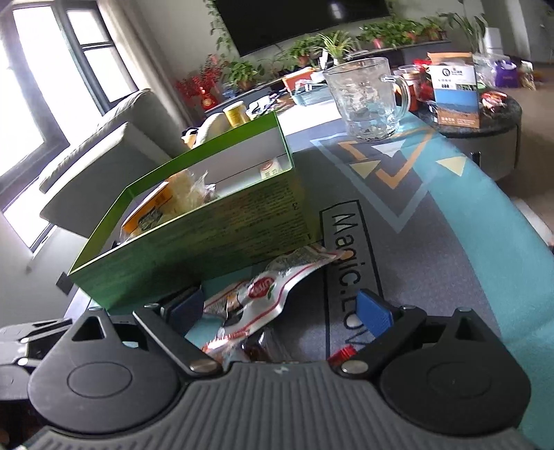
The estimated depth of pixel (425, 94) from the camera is 28.9 inches.
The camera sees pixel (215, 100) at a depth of 90.6 inches.
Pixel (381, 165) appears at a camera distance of 10.3 inches.
